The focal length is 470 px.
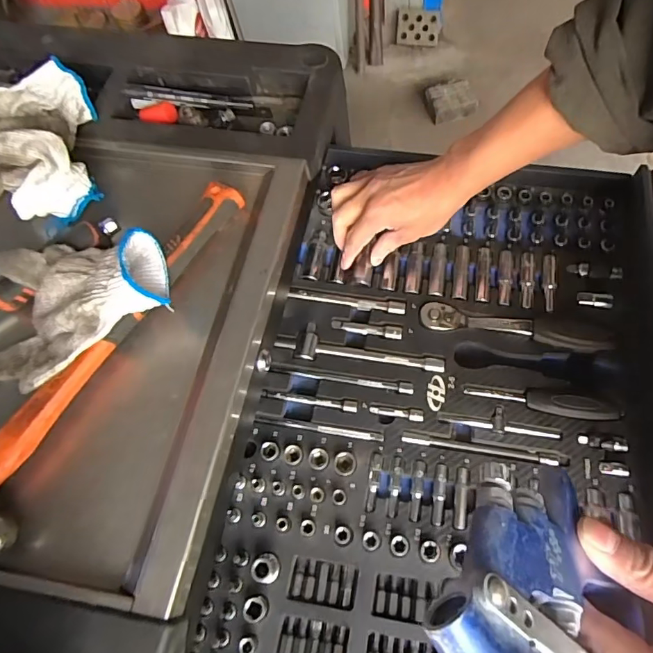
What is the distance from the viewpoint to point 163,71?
0.526 meters

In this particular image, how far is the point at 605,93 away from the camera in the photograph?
0.304m

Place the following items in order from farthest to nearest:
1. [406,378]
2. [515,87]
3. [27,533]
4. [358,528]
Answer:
[515,87] > [406,378] > [358,528] > [27,533]

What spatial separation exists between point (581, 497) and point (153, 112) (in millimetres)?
566

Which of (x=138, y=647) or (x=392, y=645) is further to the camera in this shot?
(x=392, y=645)

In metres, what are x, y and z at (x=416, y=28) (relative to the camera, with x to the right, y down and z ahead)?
(0.360, -1.175, 1.781)

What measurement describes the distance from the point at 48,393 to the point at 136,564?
14.0 cm

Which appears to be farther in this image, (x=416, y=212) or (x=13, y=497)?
(x=416, y=212)

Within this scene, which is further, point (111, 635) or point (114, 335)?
point (114, 335)

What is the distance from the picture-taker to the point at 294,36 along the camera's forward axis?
1696 millimetres

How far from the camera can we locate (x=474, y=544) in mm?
183

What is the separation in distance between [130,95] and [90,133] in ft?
0.189

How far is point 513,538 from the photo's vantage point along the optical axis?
0.613ft

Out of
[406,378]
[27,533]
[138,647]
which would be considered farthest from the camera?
[406,378]

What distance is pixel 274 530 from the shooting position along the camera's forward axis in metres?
0.426

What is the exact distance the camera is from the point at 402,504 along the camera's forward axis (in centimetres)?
42.3

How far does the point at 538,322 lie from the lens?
46.0cm

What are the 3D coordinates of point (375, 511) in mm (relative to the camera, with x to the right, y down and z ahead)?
(46, 163, 424)

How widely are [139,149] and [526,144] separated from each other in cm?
37.0

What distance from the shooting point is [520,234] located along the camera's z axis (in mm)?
512

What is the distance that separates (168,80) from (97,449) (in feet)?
1.283

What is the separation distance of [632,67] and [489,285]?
0.242 m

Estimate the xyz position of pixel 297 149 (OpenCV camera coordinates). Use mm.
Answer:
(-26, -178, 472)
